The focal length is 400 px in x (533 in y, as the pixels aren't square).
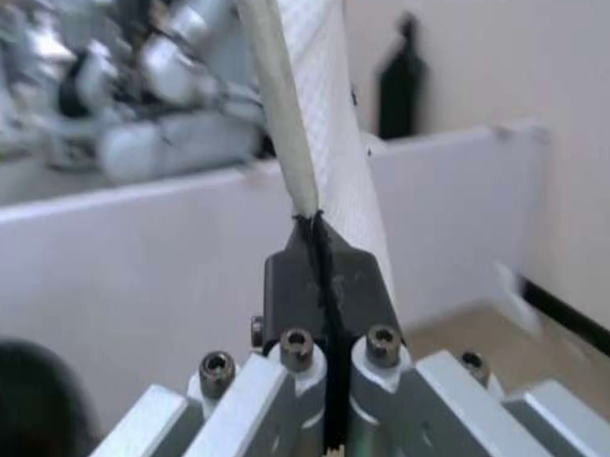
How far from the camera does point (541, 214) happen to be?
1.20 meters

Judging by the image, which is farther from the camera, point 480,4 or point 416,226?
point 480,4

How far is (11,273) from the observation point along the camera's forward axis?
0.66 m

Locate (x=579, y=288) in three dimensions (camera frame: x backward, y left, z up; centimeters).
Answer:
(-111.9, -73.6, -12.2)

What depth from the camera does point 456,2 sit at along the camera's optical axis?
1.40 metres

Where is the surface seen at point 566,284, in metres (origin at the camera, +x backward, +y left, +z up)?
(-1.150, -0.721, -0.117)

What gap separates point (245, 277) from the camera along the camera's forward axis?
2.832 feet

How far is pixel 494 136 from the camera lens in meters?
1.06

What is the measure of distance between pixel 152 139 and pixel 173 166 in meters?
0.09

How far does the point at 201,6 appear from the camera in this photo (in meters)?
1.13

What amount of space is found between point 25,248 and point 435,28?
1406 mm

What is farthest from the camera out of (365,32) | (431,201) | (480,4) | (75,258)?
(365,32)

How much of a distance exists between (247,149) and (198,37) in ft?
1.06

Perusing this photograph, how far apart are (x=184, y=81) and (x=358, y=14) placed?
1.18 meters

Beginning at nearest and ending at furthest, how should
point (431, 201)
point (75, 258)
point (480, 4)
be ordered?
point (75, 258) < point (431, 201) < point (480, 4)

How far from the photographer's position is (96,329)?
750mm

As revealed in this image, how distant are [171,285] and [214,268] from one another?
8.9 cm

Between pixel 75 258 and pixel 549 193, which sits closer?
pixel 75 258

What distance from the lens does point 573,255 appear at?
1.12 m

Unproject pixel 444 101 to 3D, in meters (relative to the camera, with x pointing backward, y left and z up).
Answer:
(-1.511, -0.509, 0.348)

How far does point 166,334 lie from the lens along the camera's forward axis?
818mm

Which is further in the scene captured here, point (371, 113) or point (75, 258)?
point (371, 113)

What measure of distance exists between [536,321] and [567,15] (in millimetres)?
606
